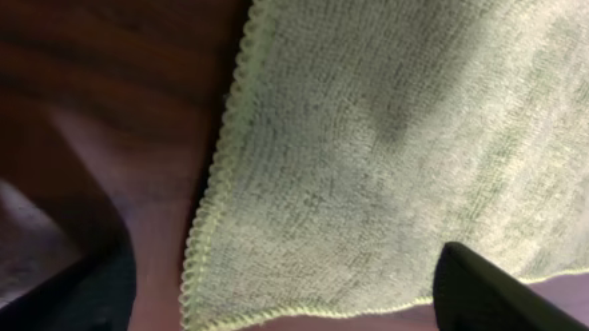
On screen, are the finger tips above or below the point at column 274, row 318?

The finger tips appear above the point at column 274, row 318 in the picture.

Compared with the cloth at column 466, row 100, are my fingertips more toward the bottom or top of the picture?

The fingertips are closer to the bottom edge than the cloth at column 466, row 100.

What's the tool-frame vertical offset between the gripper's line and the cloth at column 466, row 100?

Just 1.9 centimetres up.

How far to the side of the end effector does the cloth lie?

Just about 5.6 centimetres right.

